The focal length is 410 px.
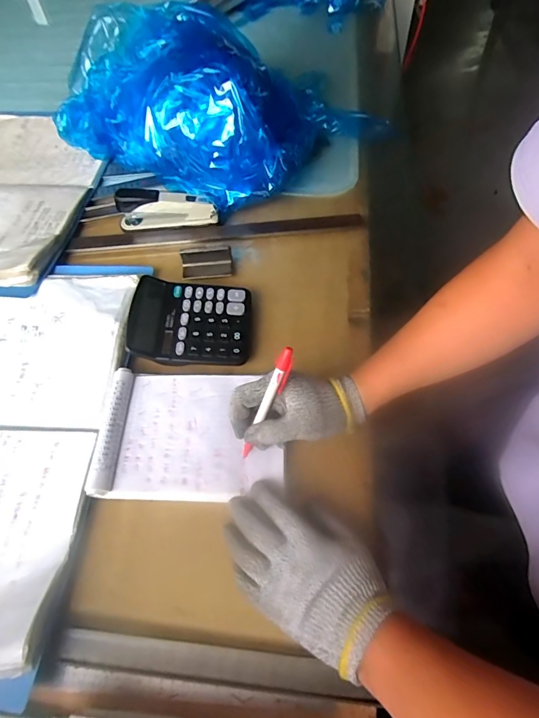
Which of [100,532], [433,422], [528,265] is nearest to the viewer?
[528,265]

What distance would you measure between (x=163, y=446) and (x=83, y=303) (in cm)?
23.7

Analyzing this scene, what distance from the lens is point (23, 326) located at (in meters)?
0.54

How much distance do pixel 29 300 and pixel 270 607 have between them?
1.609 feet

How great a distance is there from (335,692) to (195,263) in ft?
1.67

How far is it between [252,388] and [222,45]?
0.49 m

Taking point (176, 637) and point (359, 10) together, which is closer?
point (176, 637)

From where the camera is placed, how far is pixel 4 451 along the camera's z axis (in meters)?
0.45

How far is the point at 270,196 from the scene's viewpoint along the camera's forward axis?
629 mm

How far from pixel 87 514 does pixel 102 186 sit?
1.784 feet

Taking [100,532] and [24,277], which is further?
[24,277]

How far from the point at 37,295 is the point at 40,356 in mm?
101

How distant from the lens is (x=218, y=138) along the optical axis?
1.789ft

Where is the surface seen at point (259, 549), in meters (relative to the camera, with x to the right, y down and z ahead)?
(-0.009, 0.171, 0.365)

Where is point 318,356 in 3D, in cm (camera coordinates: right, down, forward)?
(6.1, -0.4, 50.5)

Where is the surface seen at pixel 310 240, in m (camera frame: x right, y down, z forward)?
(0.060, -0.177, 0.604)

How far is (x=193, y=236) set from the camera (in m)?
0.62

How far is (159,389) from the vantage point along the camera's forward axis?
479mm

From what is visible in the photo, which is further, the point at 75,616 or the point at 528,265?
the point at 75,616

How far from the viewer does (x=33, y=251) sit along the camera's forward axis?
582 millimetres

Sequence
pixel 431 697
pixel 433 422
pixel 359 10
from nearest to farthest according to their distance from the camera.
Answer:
pixel 431 697, pixel 433 422, pixel 359 10

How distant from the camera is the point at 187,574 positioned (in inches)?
15.54

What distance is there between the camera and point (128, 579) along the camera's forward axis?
1.308 feet
